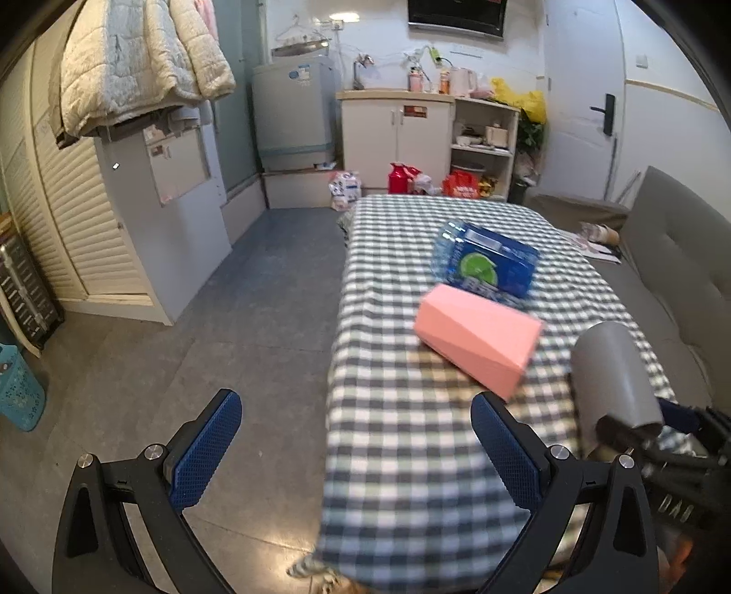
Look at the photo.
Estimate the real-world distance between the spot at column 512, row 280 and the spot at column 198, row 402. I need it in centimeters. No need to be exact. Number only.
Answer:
88
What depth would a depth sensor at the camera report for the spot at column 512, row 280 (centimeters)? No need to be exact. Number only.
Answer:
24
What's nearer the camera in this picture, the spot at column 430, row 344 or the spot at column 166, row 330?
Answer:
spot at column 430, row 344
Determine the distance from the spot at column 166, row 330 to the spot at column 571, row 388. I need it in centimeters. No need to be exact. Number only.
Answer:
128
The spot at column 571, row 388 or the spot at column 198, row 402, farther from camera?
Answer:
spot at column 198, row 402
